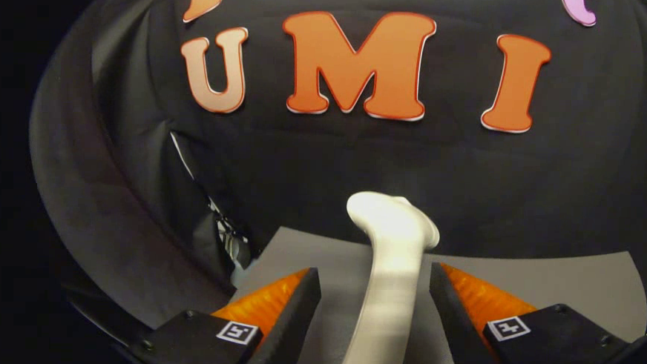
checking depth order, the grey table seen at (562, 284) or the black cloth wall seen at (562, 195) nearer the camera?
the grey table
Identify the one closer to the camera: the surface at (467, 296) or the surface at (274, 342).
the surface at (274, 342)
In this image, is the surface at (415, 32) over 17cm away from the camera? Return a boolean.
true
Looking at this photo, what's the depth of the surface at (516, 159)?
50.4cm
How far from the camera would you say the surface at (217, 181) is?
100.8cm
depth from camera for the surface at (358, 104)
56.2cm
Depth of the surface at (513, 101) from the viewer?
41.7cm
